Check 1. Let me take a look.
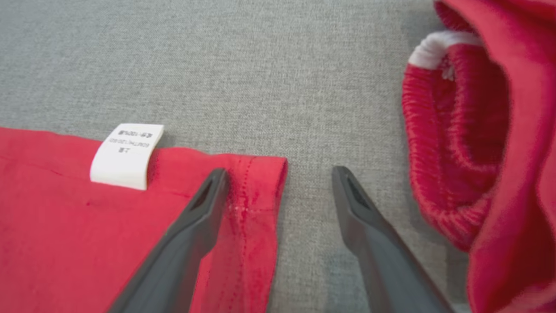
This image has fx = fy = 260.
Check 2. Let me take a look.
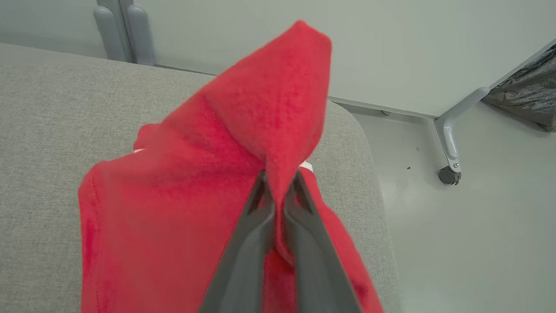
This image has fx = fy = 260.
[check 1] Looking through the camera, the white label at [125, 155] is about 0.11 m away.
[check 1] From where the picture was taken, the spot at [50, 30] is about 0.17 m away.
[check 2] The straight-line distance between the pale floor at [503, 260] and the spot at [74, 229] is 0.92 m.
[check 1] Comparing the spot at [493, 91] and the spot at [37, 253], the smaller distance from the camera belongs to the spot at [493, 91].
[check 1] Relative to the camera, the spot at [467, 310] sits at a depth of 0.09 m.
